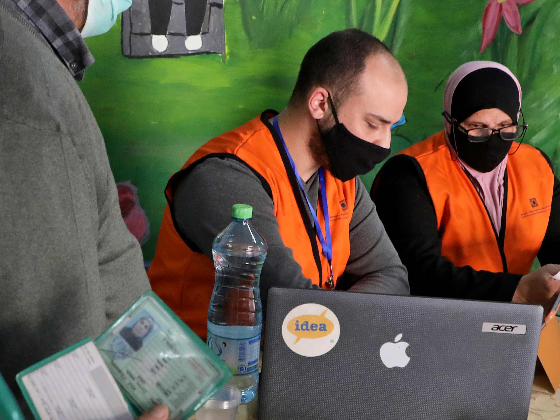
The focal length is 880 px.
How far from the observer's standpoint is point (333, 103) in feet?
7.55

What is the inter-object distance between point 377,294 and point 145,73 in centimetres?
165

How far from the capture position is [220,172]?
217cm

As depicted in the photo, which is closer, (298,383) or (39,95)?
(39,95)

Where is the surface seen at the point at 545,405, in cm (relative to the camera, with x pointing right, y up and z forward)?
(52, -39, 186)

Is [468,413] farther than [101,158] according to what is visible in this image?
Yes

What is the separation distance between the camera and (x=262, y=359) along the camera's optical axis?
150 centimetres

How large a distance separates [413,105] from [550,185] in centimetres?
87

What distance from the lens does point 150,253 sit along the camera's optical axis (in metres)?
3.18

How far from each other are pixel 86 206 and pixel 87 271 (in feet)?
0.27

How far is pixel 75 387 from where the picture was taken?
1.01 metres

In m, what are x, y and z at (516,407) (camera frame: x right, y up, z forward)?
(0.39, -0.33, 1.54)

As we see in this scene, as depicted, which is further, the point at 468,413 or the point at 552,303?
the point at 552,303

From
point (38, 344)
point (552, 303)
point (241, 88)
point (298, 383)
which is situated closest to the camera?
point (38, 344)

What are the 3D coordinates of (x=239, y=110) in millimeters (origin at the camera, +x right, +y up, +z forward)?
(-152, 364, 3204)

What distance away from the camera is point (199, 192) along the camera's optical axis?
7.08 feet

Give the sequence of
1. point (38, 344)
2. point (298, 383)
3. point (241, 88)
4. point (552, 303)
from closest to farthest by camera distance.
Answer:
1. point (38, 344)
2. point (298, 383)
3. point (552, 303)
4. point (241, 88)

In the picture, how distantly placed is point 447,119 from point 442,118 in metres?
0.61

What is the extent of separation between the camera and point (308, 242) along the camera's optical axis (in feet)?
7.62

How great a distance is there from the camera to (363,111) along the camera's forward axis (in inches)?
89.4

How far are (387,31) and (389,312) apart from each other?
7.46 feet

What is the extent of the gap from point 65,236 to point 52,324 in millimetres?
113

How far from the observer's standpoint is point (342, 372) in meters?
1.49
